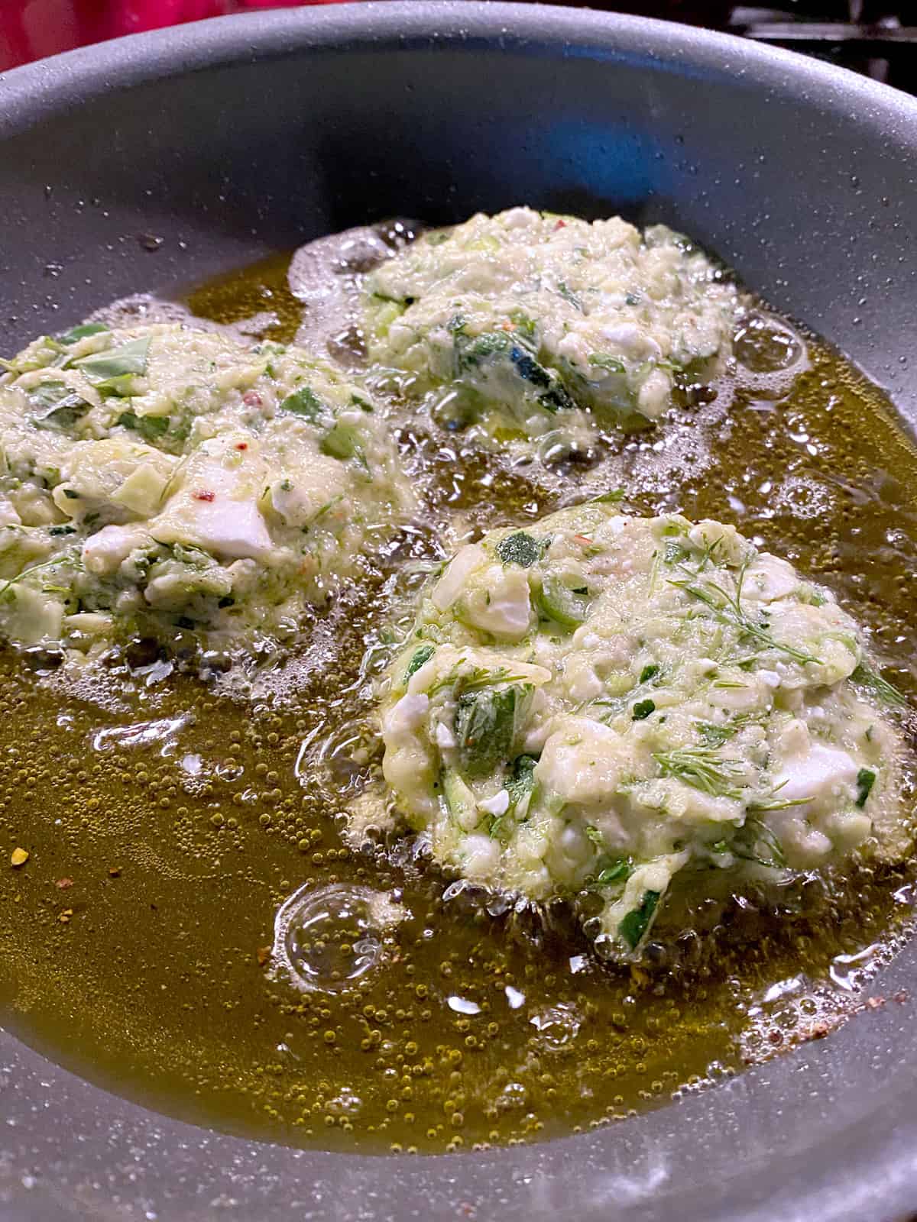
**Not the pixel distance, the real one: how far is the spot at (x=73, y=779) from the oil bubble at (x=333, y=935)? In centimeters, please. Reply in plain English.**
The spot at (x=73, y=779) and the oil bubble at (x=333, y=935) are 4.5 cm apart.

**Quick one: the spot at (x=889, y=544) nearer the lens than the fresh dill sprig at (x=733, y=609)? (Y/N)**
N

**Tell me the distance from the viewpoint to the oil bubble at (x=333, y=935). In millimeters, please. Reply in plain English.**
The distance between the lens and the oil bubble at (x=333, y=935) is 193 mm.

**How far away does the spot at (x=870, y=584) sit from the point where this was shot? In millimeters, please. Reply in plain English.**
The z-distance from the camera to the spot at (x=870, y=584) is 231 mm.

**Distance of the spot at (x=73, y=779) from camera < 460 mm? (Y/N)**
Y

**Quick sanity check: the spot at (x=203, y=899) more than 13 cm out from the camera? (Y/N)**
Y

